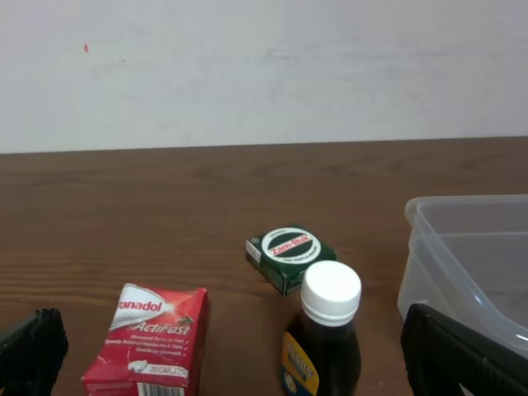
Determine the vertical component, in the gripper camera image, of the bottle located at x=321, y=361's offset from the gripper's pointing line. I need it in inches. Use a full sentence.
Viewed through the wrist-mounted camera, the bottle is displaced vertically from the gripper's boresight by 3.8 inches down.

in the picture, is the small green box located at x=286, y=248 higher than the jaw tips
Yes.

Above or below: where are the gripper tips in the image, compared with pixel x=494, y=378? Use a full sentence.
In the image, the gripper tips are above pixel x=494, y=378.

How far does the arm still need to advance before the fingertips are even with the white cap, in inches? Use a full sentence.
Along the tool axis, the white cap sits beyond the tool tip by 2.8 inches.

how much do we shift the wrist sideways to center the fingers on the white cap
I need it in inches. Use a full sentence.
Seen from the wrist camera, the white cap is offset from the fingertips by 2.1 inches to the right.

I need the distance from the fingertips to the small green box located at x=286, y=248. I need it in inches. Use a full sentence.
The gap from the gripper tips to the small green box is around 10.1 inches.

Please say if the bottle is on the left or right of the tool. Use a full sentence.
With respect to the fingers, the bottle is located on the right.

